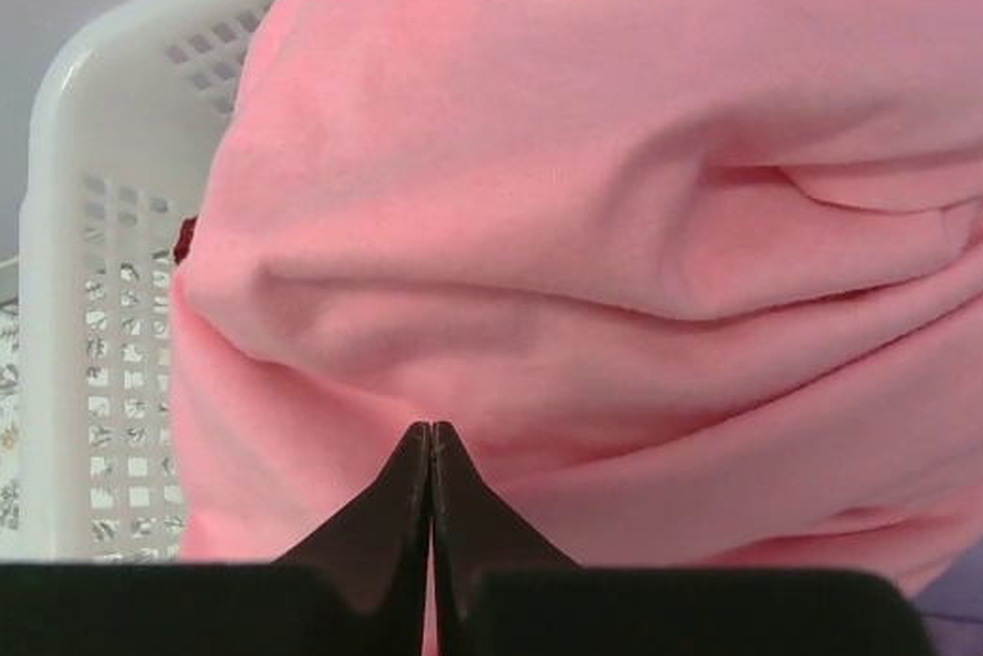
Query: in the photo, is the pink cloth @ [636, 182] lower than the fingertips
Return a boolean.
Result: false
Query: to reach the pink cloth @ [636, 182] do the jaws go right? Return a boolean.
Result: true
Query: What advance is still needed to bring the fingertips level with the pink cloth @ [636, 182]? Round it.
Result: around 2 cm
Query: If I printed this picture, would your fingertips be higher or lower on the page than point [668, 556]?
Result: higher
